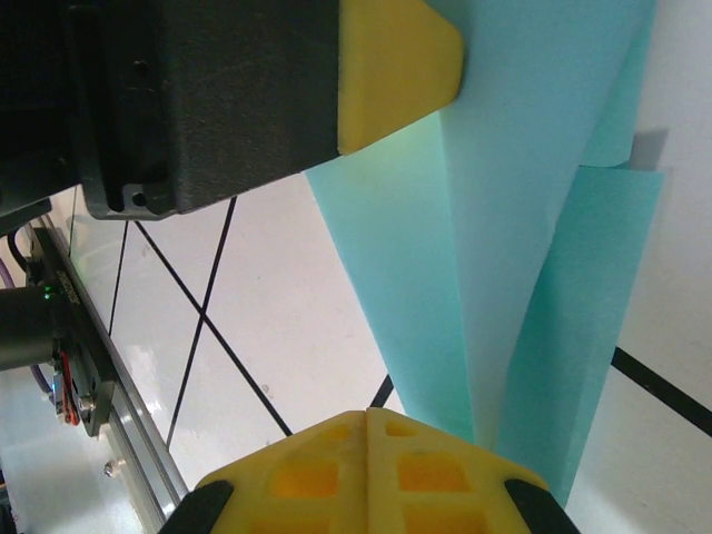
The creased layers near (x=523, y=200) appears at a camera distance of 9.9 centimetres.
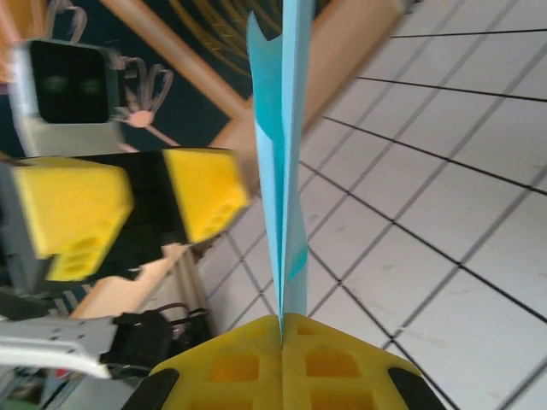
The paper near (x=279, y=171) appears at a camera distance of 8.9 centimetres.
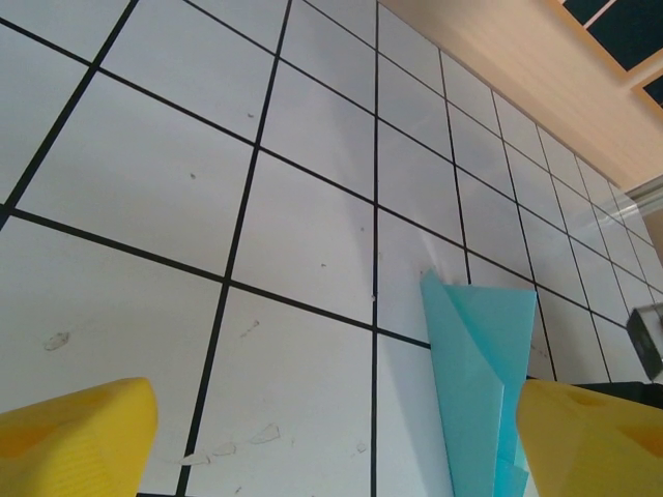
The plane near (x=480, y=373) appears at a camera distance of 24.8 centimetres.
